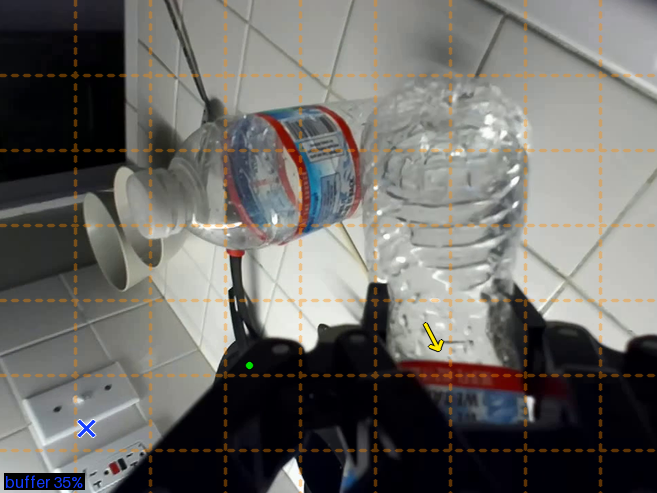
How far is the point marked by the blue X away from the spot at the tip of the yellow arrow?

It's about 68.1 centimetres.

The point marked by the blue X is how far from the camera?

Somewhere near 68.6 centimetres.

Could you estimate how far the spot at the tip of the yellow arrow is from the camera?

The spot at the tip of the yellow arrow sits about 14.5 centimetres away.

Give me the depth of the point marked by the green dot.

Approximately 11.5 centimetres.

